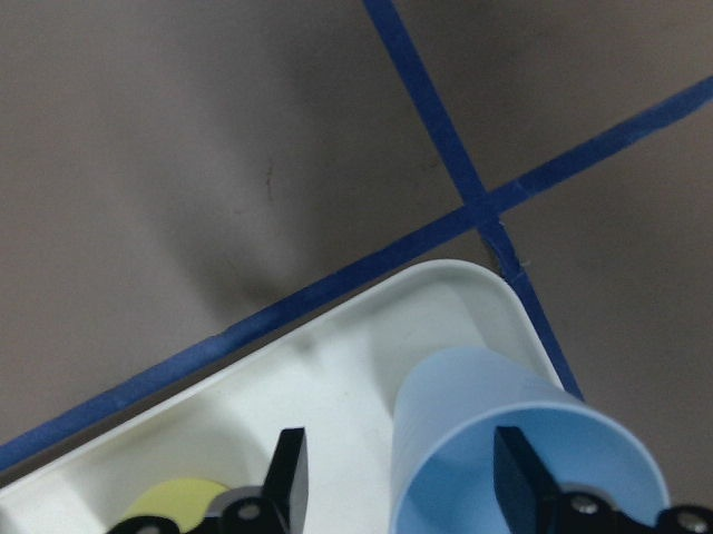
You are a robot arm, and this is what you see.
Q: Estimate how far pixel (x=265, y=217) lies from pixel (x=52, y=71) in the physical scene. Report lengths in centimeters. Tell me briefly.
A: Just about 9.5 cm.
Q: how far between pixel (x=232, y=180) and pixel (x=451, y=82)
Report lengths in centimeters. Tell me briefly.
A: I'd say 9.3 cm.
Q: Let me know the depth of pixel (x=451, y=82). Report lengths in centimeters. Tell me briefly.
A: Looks like 20.0 cm.
